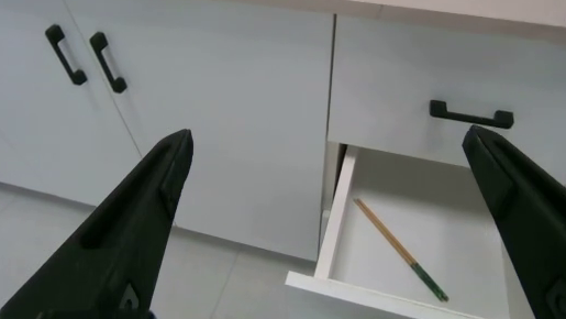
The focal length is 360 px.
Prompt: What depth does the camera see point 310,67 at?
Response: 462 millimeters.

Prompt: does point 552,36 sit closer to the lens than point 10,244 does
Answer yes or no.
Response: Yes.

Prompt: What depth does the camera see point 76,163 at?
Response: 887 millimeters.

